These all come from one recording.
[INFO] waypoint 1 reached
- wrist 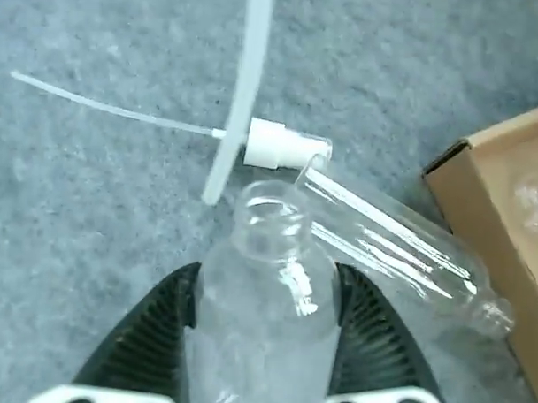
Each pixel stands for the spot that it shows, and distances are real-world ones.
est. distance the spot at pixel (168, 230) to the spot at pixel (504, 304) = 15.5 centimeters.
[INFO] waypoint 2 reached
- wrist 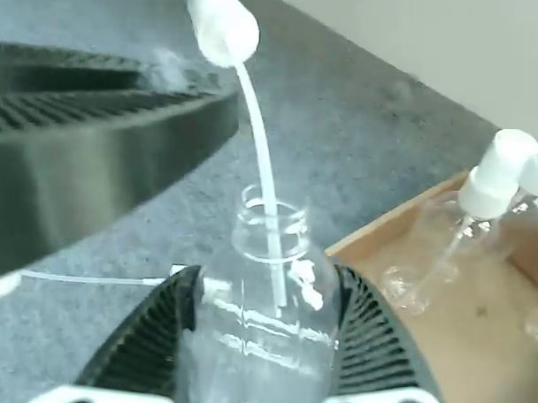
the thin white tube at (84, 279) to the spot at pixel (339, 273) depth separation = 13.9 centimeters.
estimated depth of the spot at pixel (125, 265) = 27.4 centimeters.
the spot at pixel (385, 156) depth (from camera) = 36.8 centimeters.
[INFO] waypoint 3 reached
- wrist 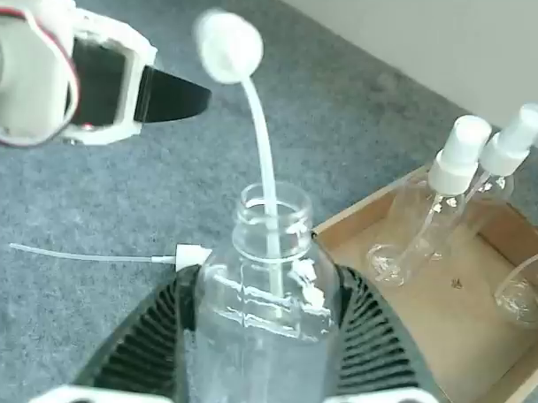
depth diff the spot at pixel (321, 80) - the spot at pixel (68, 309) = 18.5 centimeters.
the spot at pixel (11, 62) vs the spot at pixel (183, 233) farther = The spot at pixel (183, 233).
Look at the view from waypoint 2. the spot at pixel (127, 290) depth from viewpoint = 26.3 centimeters.
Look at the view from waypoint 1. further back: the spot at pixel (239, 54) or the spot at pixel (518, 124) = The spot at pixel (239, 54).
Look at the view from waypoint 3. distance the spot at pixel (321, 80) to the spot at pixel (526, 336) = 31.7 centimeters.
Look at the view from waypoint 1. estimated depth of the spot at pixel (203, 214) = 19.4 centimeters.
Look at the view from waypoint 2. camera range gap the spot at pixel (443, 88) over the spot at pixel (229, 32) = 29.6 centimeters.
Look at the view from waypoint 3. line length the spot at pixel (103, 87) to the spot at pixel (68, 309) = 17.6 centimeters.
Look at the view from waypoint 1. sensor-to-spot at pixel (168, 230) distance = 19.0 centimeters.
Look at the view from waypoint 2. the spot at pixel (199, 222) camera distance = 30.1 centimeters.
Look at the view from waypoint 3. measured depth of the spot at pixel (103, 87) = 15.7 centimeters.
